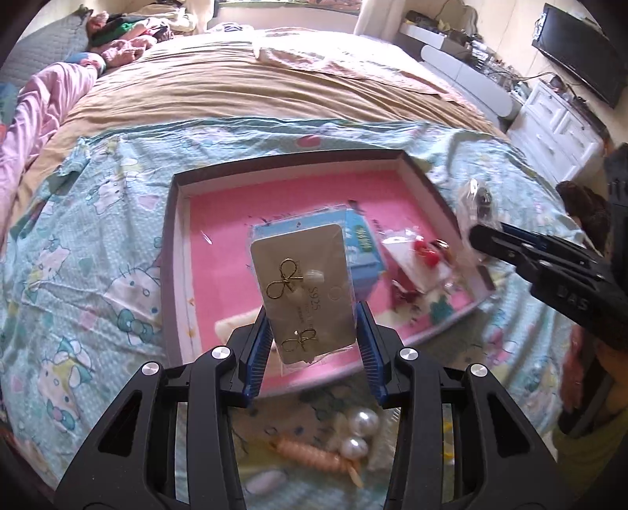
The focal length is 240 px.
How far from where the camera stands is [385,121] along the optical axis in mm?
423

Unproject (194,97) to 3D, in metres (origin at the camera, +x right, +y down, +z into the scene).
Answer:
(-0.265, -0.340, 0.408)

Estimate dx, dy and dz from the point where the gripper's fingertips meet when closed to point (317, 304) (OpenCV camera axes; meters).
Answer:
(0.002, -0.012, -0.029)

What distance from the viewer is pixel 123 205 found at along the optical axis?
23.8 cm

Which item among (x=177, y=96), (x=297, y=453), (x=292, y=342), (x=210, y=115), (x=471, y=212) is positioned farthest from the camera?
(x=177, y=96)

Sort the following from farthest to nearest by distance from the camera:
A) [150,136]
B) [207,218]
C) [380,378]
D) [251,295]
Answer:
[150,136], [207,218], [251,295], [380,378]

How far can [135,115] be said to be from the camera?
361 millimetres

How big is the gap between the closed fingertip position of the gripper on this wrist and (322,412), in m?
0.098

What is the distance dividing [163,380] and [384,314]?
0.632ft

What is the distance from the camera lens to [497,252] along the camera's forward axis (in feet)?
0.419

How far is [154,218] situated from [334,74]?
591 mm

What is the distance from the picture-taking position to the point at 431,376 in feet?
0.208

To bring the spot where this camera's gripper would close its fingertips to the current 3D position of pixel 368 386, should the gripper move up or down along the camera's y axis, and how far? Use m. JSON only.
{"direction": "down", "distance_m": 0.079}

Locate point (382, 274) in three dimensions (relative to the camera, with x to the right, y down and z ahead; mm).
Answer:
(69, 24, 234)

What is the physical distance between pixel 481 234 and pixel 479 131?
61.4 cm

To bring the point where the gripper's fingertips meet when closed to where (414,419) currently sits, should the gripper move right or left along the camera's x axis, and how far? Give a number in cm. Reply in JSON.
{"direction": "right", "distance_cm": 2.6}

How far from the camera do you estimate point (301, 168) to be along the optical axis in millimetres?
283

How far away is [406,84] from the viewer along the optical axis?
595 millimetres

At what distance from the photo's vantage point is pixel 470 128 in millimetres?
508

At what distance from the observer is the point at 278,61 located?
0.522 metres

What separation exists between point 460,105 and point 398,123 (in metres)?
0.477

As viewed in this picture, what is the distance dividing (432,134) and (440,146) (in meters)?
0.057

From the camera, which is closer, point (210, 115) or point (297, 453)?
point (297, 453)

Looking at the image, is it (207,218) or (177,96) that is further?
(177,96)

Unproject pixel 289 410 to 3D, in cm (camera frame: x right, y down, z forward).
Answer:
(-1.9, 12.4, 15.7)

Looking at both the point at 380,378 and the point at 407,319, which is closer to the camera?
the point at 380,378

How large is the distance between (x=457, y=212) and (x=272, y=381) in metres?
0.200
